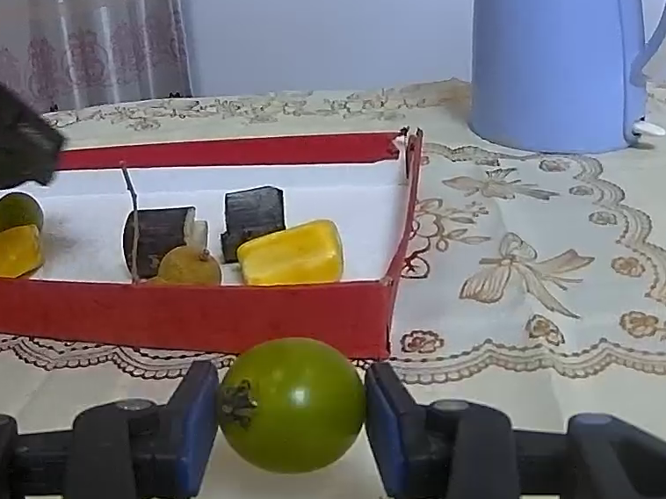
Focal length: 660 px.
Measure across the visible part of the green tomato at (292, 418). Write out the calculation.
True size: about 2.9 cm
Opposite edges: (292, 337), (292, 474)
Size in the image = 474 - 337 = 137 px
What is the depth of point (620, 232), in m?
0.327
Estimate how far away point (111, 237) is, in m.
0.383
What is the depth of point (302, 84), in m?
1.350
